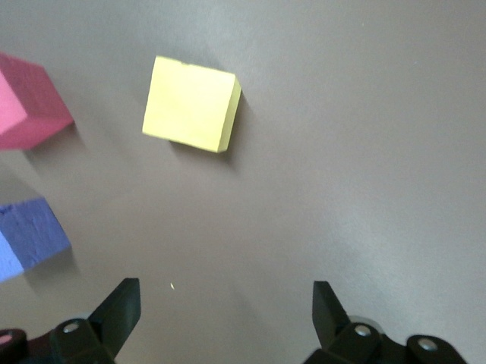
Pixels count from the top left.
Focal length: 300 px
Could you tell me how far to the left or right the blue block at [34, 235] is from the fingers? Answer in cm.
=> 18.9 to the left
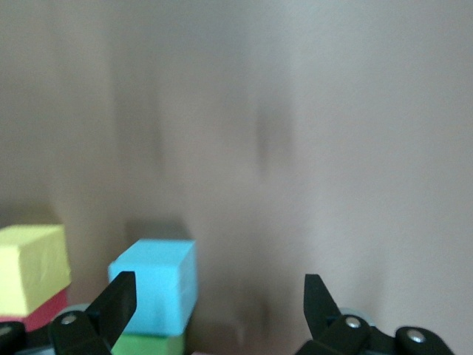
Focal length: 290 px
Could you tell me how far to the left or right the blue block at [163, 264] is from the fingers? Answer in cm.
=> 5.1 to the left
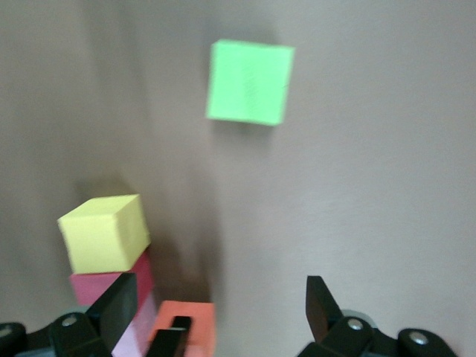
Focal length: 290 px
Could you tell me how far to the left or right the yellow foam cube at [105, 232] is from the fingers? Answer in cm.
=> 12.0 to the left
